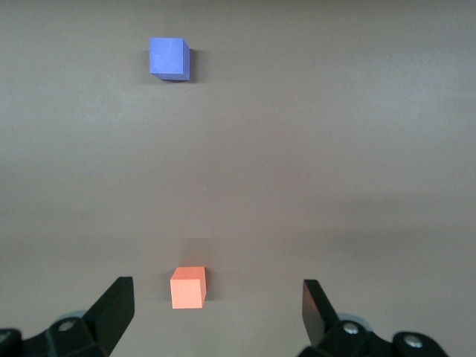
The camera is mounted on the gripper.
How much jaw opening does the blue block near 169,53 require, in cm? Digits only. 7.0
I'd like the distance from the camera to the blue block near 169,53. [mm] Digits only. 504
